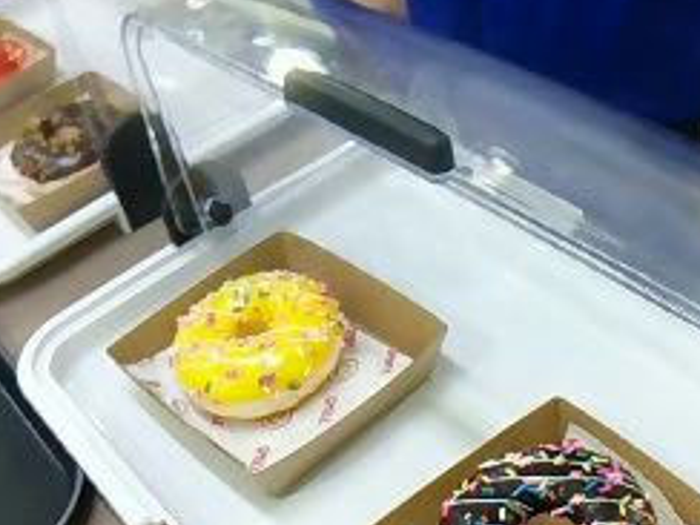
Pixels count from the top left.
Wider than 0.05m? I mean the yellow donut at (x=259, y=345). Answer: Yes.
